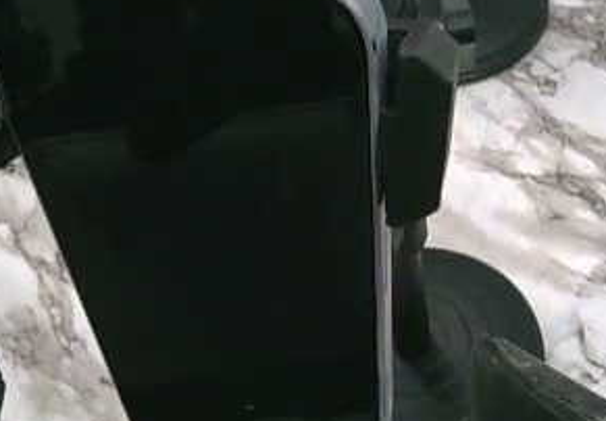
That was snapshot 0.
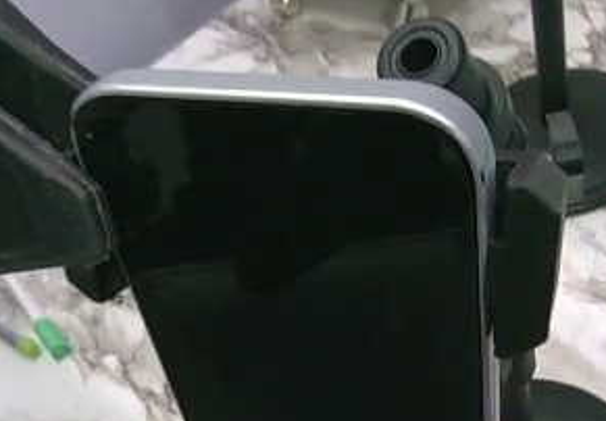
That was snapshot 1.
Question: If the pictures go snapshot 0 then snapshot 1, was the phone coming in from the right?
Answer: No

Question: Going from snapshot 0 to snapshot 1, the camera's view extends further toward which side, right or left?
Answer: Left

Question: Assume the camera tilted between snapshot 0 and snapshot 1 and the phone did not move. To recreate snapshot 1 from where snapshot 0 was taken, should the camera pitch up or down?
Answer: Up

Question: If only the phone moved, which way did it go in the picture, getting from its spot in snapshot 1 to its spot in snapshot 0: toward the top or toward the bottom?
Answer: Toward the top

